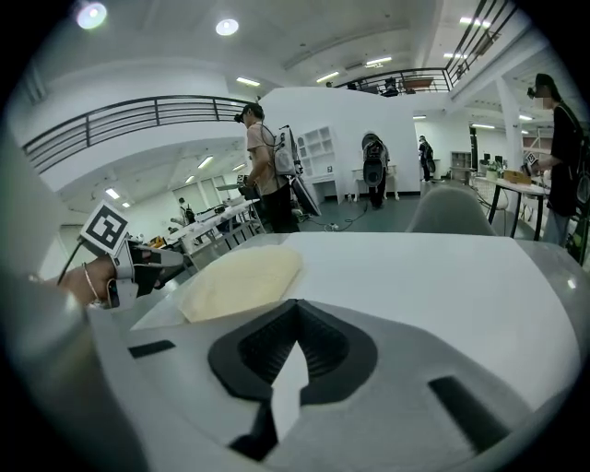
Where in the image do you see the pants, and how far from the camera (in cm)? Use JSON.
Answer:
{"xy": [244, 280], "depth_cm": 29.7}

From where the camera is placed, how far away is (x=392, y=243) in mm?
296

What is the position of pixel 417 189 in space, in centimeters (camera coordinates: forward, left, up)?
(255.9, -279.6, 94.8)

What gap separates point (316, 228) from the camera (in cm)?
232.3

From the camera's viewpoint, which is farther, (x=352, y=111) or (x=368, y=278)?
(x=352, y=111)

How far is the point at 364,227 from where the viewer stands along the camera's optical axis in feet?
6.385

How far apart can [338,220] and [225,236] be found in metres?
1.835

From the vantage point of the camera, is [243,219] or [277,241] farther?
[243,219]

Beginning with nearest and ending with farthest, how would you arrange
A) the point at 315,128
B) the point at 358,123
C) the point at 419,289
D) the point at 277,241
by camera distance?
the point at 419,289, the point at 277,241, the point at 358,123, the point at 315,128

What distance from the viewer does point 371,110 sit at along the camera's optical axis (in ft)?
7.542

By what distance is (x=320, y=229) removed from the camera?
7.423 ft

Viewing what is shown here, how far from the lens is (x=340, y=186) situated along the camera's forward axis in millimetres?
3289

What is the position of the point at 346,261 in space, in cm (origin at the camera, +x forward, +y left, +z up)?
(29.2, -11.0, -6.8)

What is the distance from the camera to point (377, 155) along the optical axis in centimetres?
191.2

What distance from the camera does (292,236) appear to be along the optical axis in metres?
0.493

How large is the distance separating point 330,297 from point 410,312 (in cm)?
12.3

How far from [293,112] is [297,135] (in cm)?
67.2

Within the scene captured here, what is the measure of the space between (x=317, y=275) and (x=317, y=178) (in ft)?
11.120
